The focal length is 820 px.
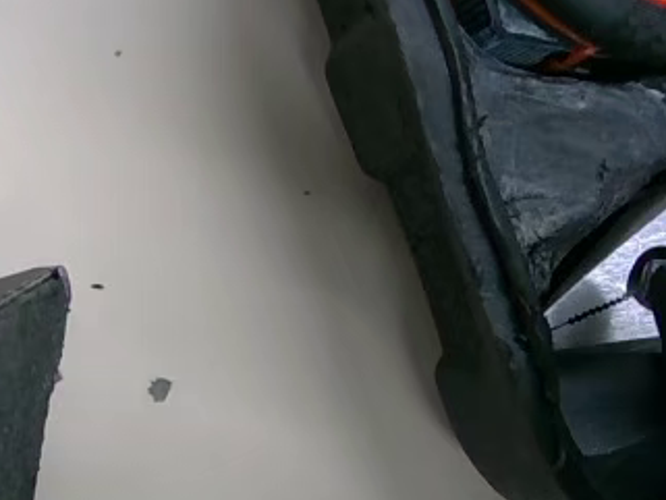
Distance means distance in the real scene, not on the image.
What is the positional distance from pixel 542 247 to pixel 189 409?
53 mm

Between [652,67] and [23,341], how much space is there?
100 mm

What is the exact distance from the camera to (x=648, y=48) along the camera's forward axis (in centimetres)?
12.1

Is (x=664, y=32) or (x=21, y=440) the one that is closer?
(x=21, y=440)

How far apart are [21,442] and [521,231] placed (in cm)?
6.6

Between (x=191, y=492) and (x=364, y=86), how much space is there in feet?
0.199

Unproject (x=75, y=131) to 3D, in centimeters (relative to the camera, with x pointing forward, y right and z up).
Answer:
(11.3, -3.6, 1.6)

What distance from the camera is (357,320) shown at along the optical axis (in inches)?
4.76

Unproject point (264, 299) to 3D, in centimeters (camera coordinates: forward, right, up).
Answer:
(11.7, -1.0, -0.7)

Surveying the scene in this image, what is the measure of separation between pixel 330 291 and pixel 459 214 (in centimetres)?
2.6

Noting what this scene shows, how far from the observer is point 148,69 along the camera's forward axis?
0.116m

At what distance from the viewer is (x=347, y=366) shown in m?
0.120

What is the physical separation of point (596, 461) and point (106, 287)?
0.220ft

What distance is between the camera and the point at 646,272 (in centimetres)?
11.2

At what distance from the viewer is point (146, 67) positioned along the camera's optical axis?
116mm

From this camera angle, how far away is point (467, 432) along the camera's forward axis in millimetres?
115

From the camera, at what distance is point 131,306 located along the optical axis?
11.2cm

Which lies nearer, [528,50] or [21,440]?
[21,440]

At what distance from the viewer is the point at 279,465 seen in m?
0.115

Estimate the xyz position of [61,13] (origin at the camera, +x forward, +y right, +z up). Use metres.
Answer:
(0.115, -0.038, 0.033)
